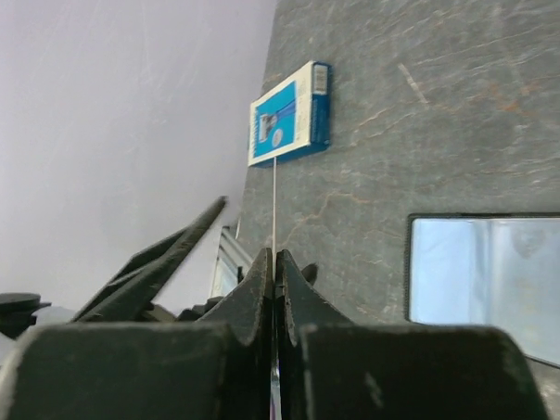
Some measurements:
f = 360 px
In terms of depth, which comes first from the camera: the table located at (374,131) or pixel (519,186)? It looks like pixel (519,186) is nearer.
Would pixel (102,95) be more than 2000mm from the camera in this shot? Nope
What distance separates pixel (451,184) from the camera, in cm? Somewhere near 32.1cm.
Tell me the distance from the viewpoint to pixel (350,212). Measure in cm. Pixel (350,212) sits about 43.9cm away.
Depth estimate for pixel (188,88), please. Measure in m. Looks like 0.692m.
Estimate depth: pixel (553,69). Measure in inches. 10.1in, roughly.
